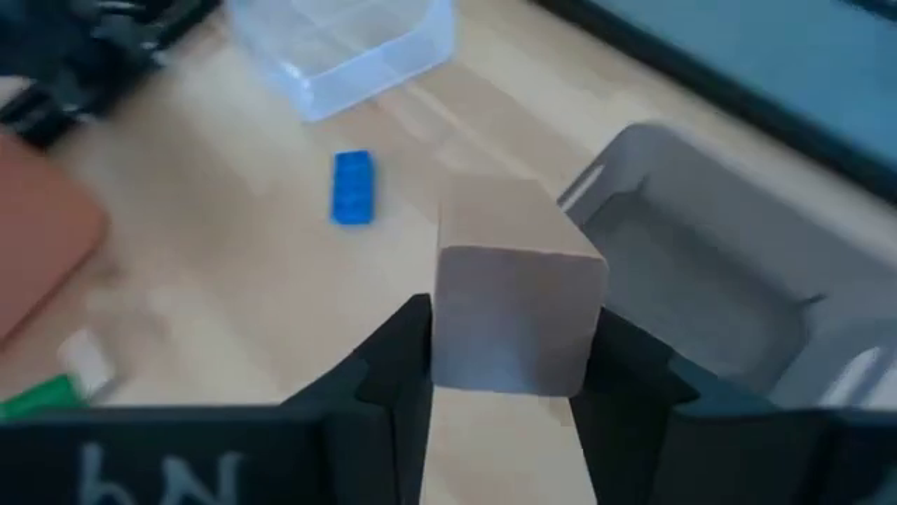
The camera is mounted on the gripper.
the blue block camera depth:
39 cm
sensor-to-grey bin distance:
33 cm
the blue block max extent:
7 cm
the blue block - width:
4 cm
